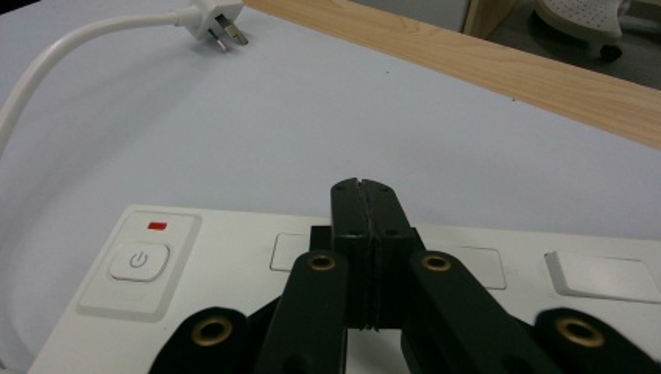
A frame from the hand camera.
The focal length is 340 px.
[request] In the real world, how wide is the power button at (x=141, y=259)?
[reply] 1.8 cm
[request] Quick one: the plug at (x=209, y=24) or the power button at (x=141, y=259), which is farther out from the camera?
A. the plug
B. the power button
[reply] A.
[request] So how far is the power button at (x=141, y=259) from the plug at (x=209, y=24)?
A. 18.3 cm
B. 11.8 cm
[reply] A.
